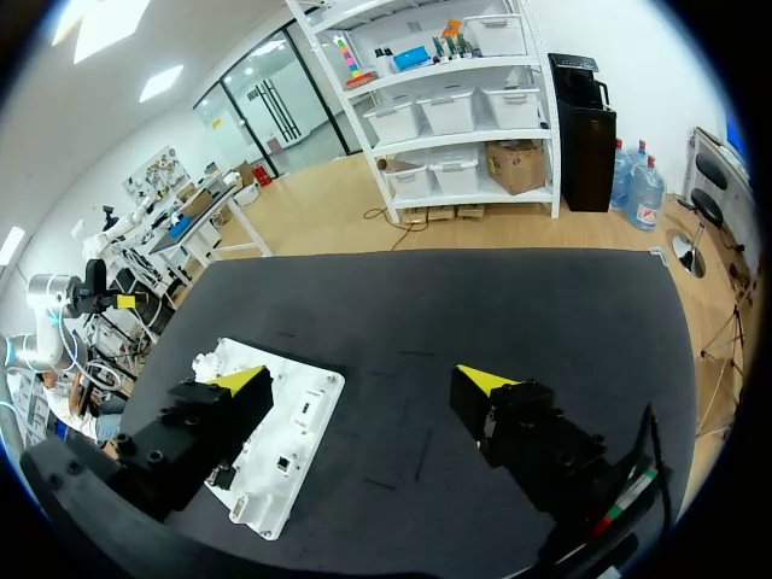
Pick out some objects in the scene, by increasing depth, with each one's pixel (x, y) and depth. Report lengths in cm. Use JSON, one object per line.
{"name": "white plastic panel", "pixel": [273, 465], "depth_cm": 24.2}
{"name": "white storage bin", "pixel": [512, 107], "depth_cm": 86.1}
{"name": "white storage bin", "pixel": [449, 110], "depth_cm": 99.7}
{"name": "white metal shelf", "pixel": [485, 129], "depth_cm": 102.0}
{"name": "cardboard box", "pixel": [519, 167], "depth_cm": 111.0}
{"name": "white storage bin", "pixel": [395, 121], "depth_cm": 121.0}
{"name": "white storage bin", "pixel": [454, 168], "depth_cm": 129.4}
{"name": "white metal shelf", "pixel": [489, 191], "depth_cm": 133.4}
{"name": "cardboard box", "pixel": [472, 210], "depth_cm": 143.3}
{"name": "white workbench", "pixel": [167, 246], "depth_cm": 143.7}
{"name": "white storage bin", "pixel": [414, 182], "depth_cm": 147.8}
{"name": "cardboard box", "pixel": [199, 203], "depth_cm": 149.6}
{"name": "cardboard box", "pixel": [445, 211], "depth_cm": 153.4}
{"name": "cardboard box", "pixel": [245, 170], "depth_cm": 326.6}

